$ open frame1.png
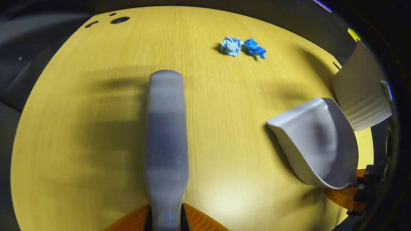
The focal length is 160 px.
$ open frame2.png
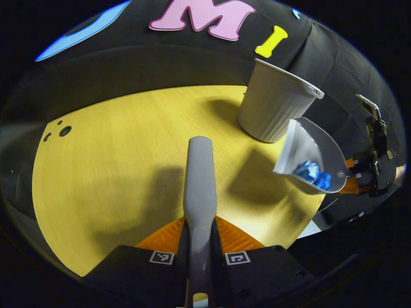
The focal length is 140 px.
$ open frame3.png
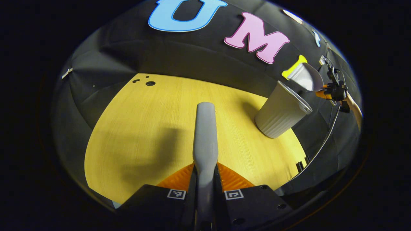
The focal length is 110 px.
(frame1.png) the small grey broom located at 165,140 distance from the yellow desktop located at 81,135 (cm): 11.8
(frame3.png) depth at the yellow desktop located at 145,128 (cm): 28.3
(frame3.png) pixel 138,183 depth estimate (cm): 15.8
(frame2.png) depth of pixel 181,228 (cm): 11.0
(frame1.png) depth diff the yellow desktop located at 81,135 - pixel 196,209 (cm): 2.6
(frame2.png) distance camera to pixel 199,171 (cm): 13.6
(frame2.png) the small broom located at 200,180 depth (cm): 13.0
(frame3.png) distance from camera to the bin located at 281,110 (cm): 32.2
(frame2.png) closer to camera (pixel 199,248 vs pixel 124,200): pixel 199,248
